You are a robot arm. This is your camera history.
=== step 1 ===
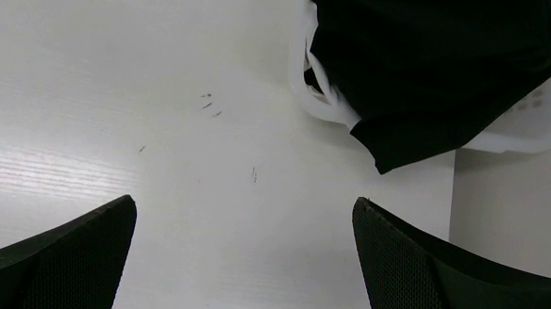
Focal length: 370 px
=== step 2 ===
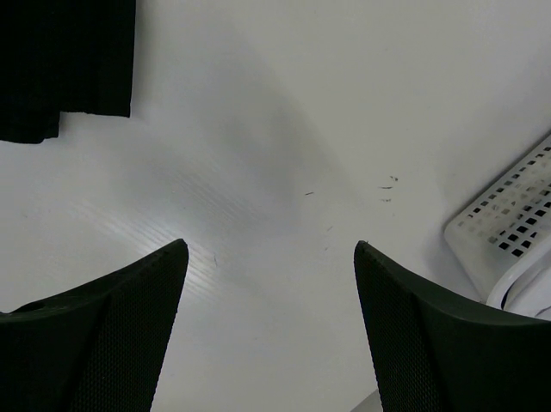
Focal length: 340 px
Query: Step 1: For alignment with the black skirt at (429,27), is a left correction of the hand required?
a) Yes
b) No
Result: b
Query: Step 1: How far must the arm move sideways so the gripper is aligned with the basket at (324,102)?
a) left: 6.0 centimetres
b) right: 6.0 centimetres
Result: b
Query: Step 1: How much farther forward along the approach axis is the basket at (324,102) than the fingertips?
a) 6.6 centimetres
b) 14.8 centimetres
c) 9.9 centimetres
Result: b
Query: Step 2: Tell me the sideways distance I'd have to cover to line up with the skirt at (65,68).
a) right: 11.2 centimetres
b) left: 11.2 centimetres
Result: b
